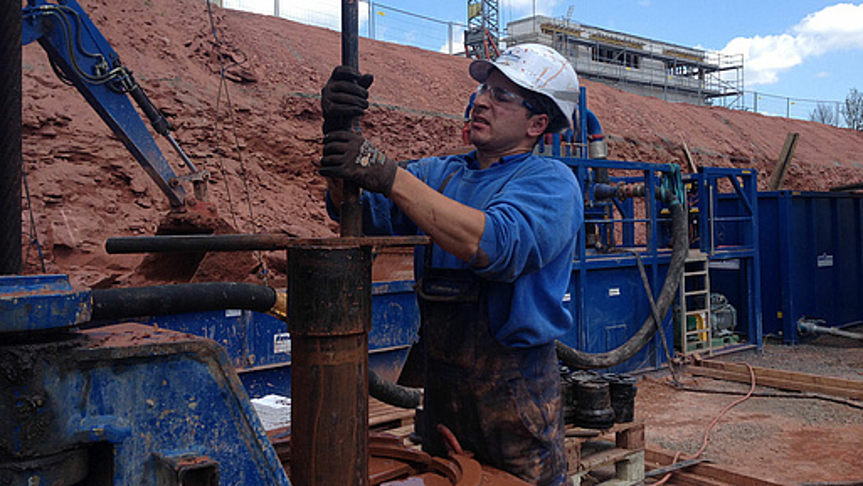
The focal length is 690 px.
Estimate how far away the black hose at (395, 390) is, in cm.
278.6
